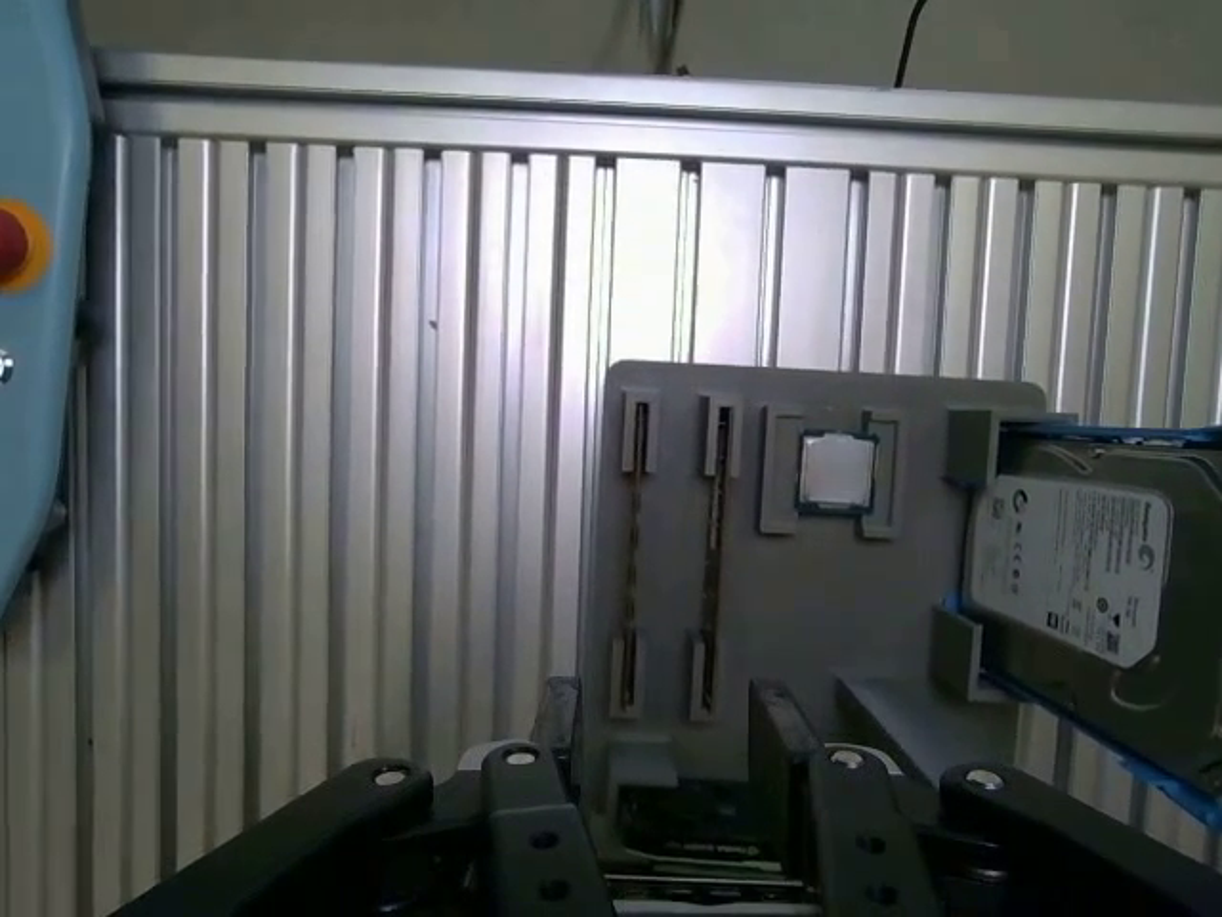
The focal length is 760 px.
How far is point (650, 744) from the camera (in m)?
0.35
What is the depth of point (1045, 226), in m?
0.35
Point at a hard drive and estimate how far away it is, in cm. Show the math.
Position in the image: (1093, 572)
Opposite edges: (1093, 430), (1093, 732)
Apparent span = 732 - 430 = 302 px
Actual span ~ 10.6 cm
Distance = focal length * actual span / apparent span = 760 * 10.6 / 302 = 26.7 cm
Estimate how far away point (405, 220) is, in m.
0.35
